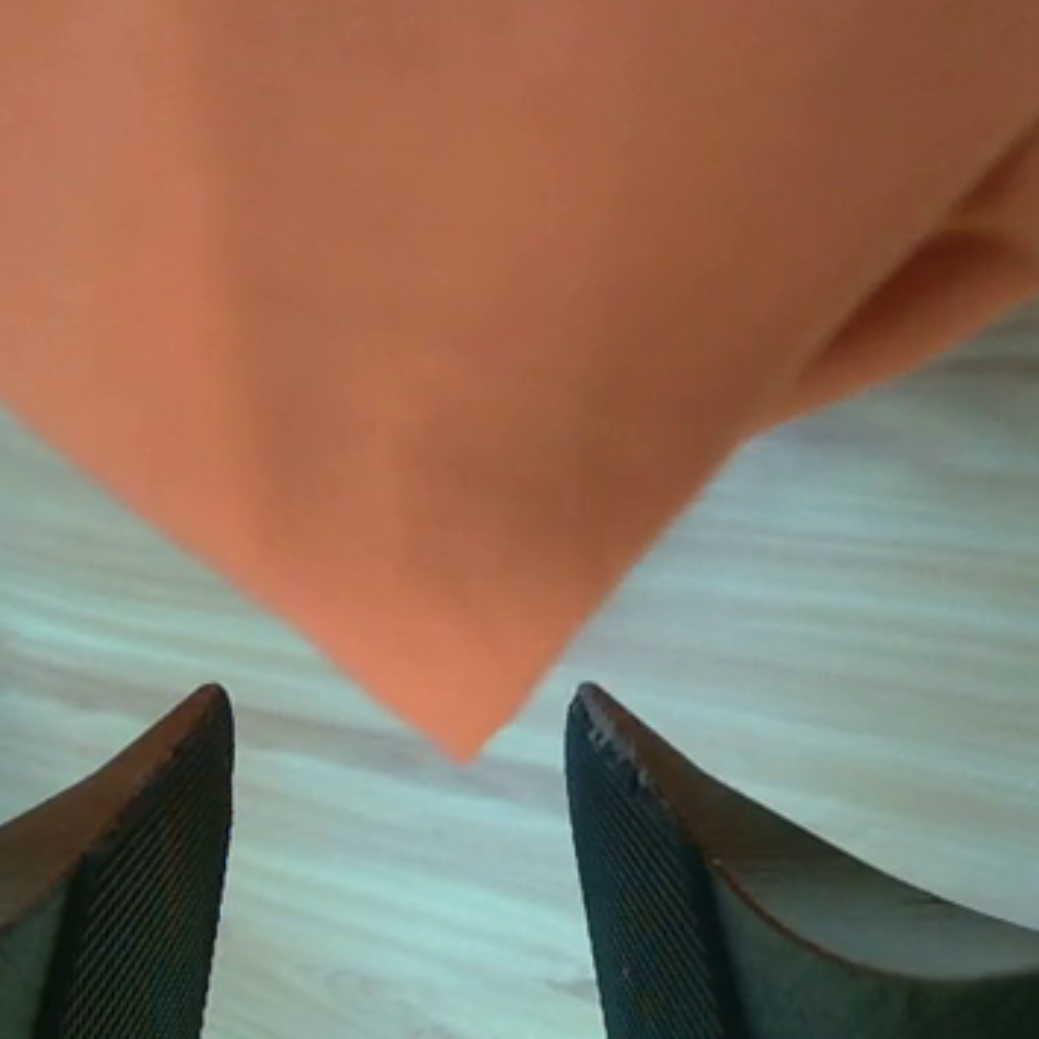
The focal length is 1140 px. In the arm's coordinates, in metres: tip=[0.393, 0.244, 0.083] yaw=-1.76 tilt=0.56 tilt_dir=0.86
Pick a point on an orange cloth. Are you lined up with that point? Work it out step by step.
Orange cloth: at (394, 209)
Spot straight below the gripper: (501, 590)
Gap right in the image ~ -0.017 m
Gap up in the image ~ 0.055 m
Image right, in the arm's axes = (cos(yaw), sin(yaw)) = (cos(-1.76), sin(-1.76)) = (-0.188, -0.982)
Image up, in the arm's axes = (-sin(yaw), cos(yaw)) = (0.982, -0.188)
Move = gap right * image right + gap up * image up = -0.017 * (-0.188, -0.982) + 0.055 * (0.982, -0.188) = (0.057, 0.006) m
Goal = tip + move = (0.393, 0.244) + (0.057, 0.006) = (0.450, 0.250) m
Length of the move = sqrt(0.057**2 + 0.006**2) = 0.057 m
Lined up (within 0.02 m)? 0.057 >= 0.02, so no
